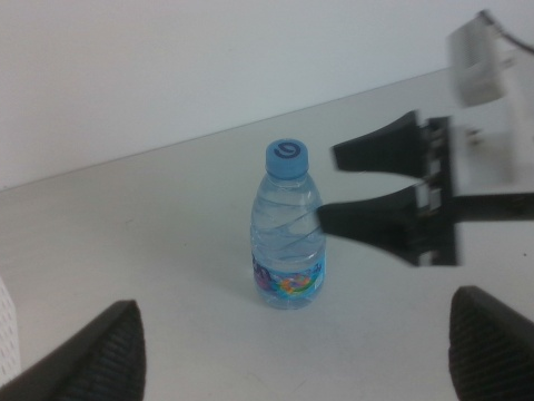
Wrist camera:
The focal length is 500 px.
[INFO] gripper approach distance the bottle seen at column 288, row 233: 26.9 centimeters.
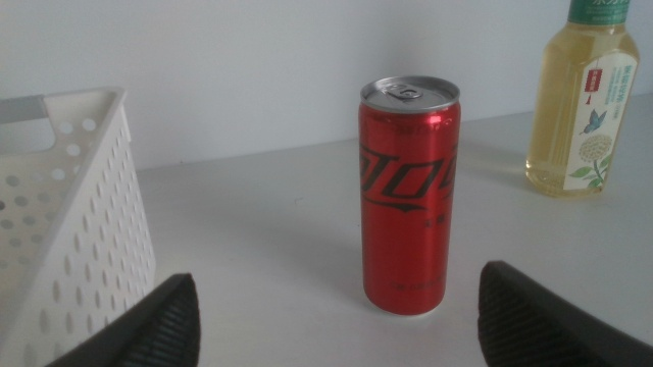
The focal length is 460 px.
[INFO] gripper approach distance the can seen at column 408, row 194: 13.4 centimeters.
